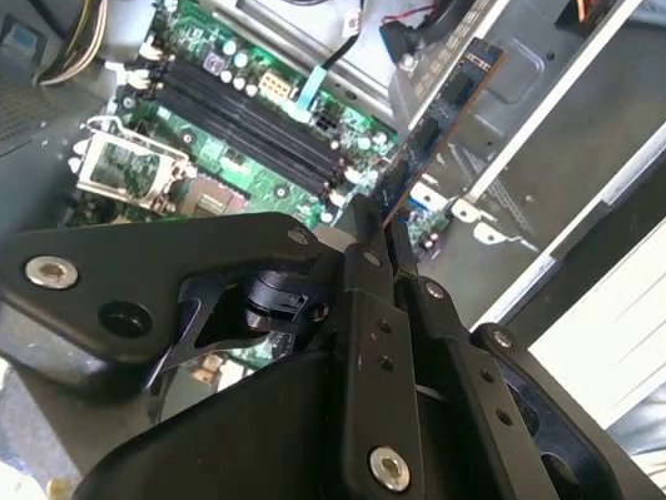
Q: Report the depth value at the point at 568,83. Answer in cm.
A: 19.2 centimeters
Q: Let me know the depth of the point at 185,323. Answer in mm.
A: 93 millimeters
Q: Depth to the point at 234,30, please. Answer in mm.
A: 319 millimeters
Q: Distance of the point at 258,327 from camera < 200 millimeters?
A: yes
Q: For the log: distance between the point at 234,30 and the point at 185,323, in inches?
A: 10.9 inches
